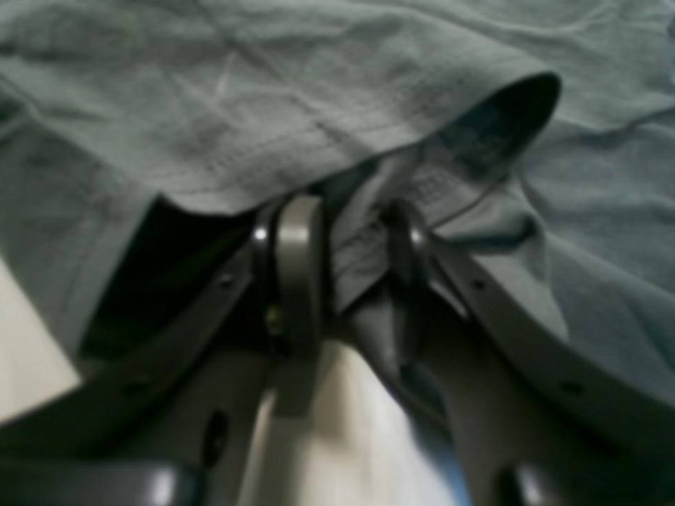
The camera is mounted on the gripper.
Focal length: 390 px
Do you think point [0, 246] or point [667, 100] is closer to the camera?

Point [0, 246]

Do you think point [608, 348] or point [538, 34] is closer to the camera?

Point [608, 348]

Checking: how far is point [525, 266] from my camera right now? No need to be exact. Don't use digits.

Twelve centimetres

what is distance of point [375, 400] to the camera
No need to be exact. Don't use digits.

Twelve centimetres

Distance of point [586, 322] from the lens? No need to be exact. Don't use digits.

Twelve centimetres

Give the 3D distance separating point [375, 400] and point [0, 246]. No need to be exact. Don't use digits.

Eleven centimetres

